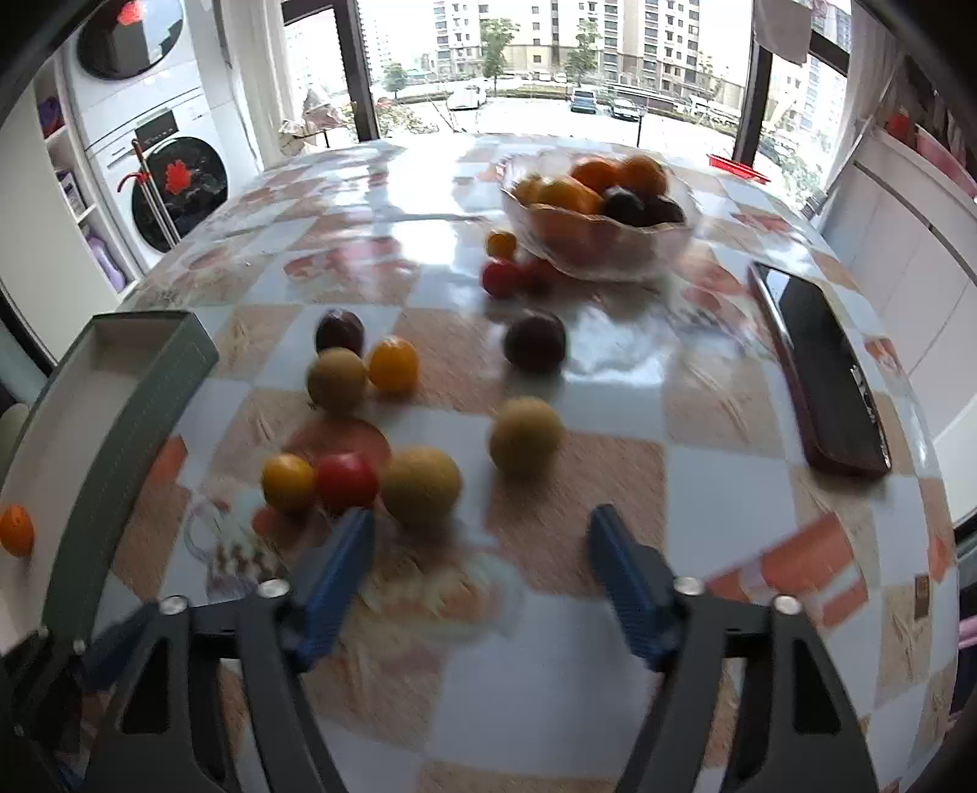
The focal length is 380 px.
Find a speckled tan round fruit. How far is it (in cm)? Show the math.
Location: (419, 480)
Edges: (387, 465), (451, 507)
Span in pixels = sqrt((451 - 387)^2 + (507 - 465)^2) = 77 px
Actual span: about 2.4 cm
Depth = focal length * actual span / span in pixels = 380 * 2.4 / 77 = 11.8 cm
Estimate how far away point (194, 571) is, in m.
0.12
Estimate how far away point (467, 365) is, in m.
0.17
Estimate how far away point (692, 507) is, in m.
0.12
